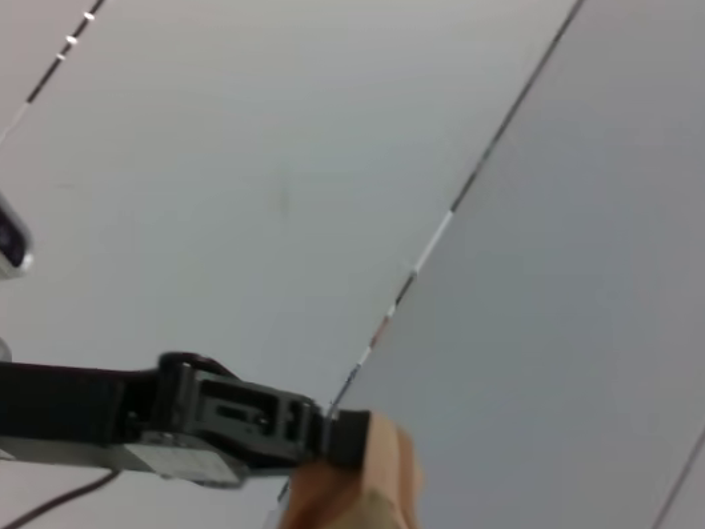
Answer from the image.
- Which is nearer in depth, the spot at [477, 392] or the spot at [260, 348]?
= spot at [477, 392]
- What's the camera depth reading for the spot at [137, 525] in mm?
= 745
- Checking: how far is the spot at [193, 47] from my camera right now in mm?
= 745
- What is the Euclidean distance between the spot at [359, 332] and the spot at [445, 201] in mm?
= 153
- Estimate depth: the spot at [609, 360]. I need it in mm.
= 604
- Is the spot at [359, 332] in excess of 600 millimetres from the lens? Write 1 for yes and 0 for no.
= 1
